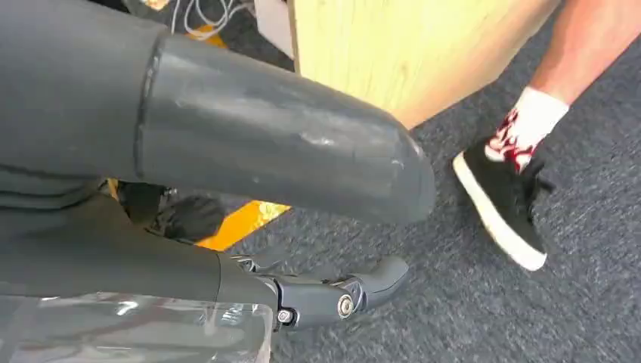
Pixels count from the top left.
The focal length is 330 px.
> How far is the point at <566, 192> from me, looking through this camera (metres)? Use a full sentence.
The depth of the point at <566, 192> is 0.768 m.
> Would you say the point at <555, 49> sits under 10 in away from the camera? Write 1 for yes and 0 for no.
0
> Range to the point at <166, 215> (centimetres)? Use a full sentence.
The z-distance from the camera to the point at <166, 215> is 73.1 cm.
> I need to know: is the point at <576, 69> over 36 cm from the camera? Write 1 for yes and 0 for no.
1
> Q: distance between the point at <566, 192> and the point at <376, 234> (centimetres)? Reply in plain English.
Straight-line distance, the point at <566, 192> to the point at <376, 234>: 47.1 cm.
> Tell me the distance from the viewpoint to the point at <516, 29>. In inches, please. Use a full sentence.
Seen from the camera, the point at <516, 29> lies at a depth of 26.3 in.
